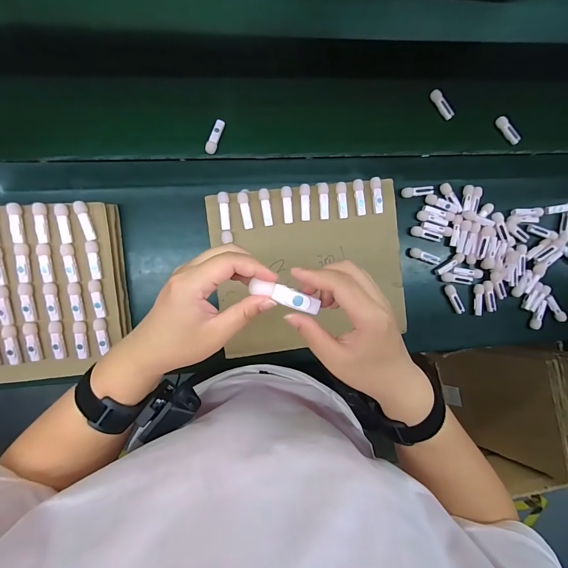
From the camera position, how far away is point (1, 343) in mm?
541

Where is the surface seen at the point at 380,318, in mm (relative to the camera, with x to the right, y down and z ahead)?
(75, 26, 249)

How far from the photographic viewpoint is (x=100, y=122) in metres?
0.741

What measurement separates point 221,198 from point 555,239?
70.8cm

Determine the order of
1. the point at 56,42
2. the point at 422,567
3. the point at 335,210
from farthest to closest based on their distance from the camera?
the point at 56,42 > the point at 335,210 > the point at 422,567

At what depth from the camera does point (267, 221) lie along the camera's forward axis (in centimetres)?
57.7

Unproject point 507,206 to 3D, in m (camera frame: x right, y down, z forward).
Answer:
(0.481, -0.167, 0.690)

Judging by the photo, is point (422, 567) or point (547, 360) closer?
point (422, 567)

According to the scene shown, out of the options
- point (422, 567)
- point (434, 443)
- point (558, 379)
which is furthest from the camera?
point (558, 379)

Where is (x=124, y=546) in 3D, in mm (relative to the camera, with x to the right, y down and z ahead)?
(-92, 150, 185)

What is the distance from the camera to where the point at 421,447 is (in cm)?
31.3

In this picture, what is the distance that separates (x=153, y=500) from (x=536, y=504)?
6.285 feet

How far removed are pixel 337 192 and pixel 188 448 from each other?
477 millimetres

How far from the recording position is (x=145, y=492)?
0.712ft

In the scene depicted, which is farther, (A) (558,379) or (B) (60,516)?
(A) (558,379)

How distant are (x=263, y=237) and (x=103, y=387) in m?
0.374

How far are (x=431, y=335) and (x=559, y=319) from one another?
28.4 centimetres

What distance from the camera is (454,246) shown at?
667mm

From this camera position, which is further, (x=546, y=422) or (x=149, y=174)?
(x=546, y=422)

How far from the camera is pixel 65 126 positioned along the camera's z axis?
0.718 metres

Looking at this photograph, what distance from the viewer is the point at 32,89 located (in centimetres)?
67.3

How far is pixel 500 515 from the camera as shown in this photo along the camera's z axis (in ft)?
0.993

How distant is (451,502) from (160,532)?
10.21 inches
